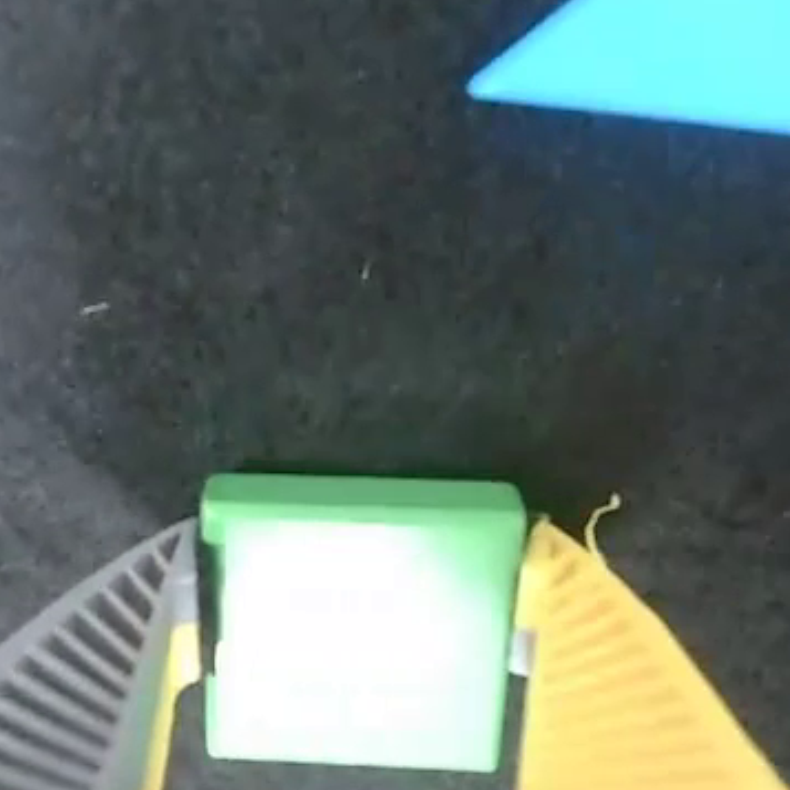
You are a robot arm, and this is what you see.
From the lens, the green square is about 11.1 cm away.
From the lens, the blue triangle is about 9.3 cm away.
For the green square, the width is 3.3 cm.
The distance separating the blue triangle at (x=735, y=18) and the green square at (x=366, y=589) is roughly 6.7 cm.
